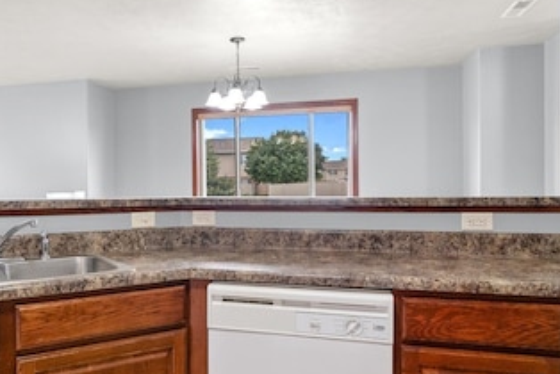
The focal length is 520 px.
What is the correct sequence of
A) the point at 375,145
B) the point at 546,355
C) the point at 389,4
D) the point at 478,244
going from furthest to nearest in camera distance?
1. the point at 375,145
2. the point at 389,4
3. the point at 478,244
4. the point at 546,355

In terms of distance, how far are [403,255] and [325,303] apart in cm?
62

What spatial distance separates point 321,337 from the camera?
65.5 inches

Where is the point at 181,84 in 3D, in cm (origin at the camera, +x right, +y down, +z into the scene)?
(-117, -119, 604)

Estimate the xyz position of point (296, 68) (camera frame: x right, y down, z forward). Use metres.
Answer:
(0.15, -1.21, 5.48)

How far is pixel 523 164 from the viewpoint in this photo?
15.7 feet

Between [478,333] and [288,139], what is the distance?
15.1 ft

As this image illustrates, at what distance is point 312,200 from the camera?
2302 millimetres

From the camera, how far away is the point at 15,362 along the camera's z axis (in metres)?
1.43

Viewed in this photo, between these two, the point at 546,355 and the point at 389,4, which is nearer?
the point at 546,355

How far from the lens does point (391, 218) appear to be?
2267 millimetres

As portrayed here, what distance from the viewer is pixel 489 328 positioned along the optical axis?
158 cm

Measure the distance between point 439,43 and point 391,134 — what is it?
1.18m

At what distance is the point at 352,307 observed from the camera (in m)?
1.64

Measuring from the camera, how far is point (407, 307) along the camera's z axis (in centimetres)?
163

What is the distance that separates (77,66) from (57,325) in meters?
4.12

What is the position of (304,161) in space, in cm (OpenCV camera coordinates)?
(25, -28, 600)

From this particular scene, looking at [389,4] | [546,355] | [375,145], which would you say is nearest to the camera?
[546,355]

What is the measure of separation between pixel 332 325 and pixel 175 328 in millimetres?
537

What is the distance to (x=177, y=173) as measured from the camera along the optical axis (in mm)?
6082

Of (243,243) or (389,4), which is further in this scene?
(389,4)

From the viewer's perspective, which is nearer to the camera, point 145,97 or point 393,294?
point 393,294

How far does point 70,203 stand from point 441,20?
3.12 metres
